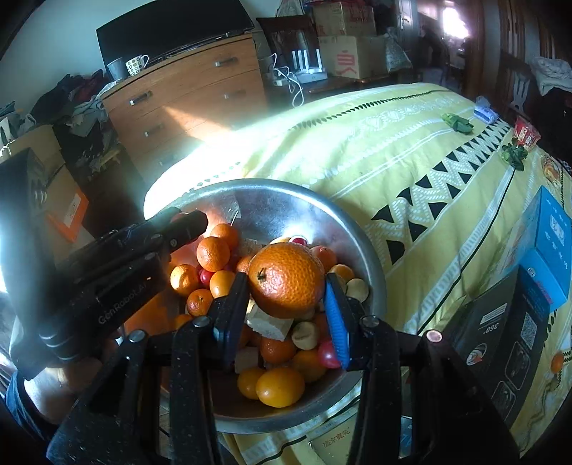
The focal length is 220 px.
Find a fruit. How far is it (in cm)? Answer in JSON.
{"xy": [285, 273], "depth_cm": 10.3}
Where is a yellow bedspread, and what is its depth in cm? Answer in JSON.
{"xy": [433, 196], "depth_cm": 31.8}
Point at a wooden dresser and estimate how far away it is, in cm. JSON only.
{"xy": [207, 91], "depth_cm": 84.7}
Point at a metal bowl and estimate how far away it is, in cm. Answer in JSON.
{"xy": [267, 209], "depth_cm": 28.7}
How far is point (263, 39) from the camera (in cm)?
102.8
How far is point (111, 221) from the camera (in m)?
0.929
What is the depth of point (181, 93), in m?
0.789
